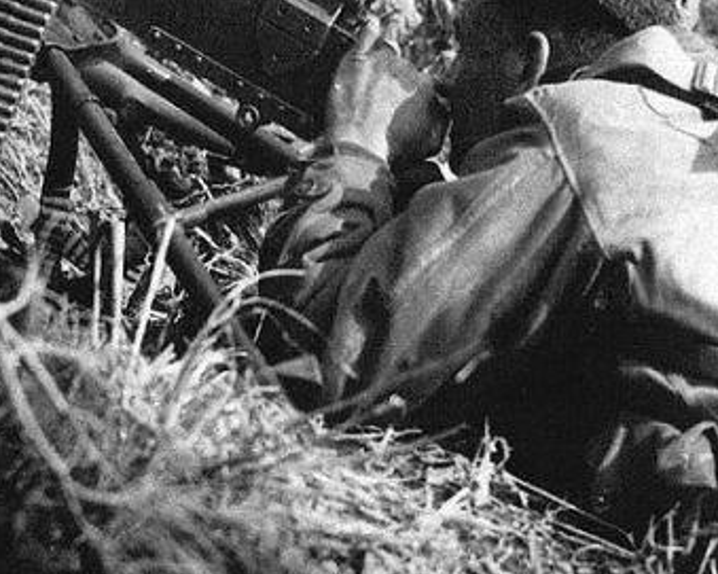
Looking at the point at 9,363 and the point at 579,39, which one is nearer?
the point at 9,363

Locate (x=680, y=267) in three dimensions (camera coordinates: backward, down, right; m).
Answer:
(-2.90, -0.03, 0.57)

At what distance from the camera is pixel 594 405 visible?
3125 mm

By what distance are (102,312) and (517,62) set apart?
1064mm

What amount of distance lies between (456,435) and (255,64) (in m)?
1.10

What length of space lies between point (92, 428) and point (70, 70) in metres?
1.53

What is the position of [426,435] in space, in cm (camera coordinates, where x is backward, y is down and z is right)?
(-317, 29, 13)

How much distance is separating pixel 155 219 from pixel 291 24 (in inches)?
24.3

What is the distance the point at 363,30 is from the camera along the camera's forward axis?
3.68m

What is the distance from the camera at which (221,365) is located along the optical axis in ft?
9.72

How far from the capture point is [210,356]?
2801 millimetres

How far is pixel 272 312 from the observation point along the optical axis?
3.23 meters

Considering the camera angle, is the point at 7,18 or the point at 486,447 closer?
the point at 486,447

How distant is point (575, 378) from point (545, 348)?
0.36 ft

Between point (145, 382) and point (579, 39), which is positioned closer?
point (145, 382)

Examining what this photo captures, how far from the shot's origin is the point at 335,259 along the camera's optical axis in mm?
3212

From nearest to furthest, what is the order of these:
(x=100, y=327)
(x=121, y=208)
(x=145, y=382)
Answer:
1. (x=145, y=382)
2. (x=100, y=327)
3. (x=121, y=208)

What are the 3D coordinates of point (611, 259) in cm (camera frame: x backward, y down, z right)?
(-293, -5, 45)

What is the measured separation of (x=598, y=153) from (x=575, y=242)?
0.57 feet

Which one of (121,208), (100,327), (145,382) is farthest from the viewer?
(121,208)

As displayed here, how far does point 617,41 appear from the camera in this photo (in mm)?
3543

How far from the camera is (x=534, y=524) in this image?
295cm

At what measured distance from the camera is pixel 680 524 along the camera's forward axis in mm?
2899
